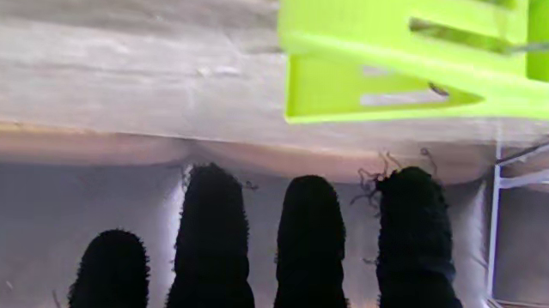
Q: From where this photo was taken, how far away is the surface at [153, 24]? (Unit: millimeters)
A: Somewhere near 174 millimeters.
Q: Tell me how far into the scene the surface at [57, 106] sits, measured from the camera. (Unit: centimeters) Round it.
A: Estimated at 35 centimeters.
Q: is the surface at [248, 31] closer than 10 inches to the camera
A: Yes
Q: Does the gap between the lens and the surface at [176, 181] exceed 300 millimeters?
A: Yes
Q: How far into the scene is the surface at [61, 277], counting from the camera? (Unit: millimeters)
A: About 438 millimeters from the camera.
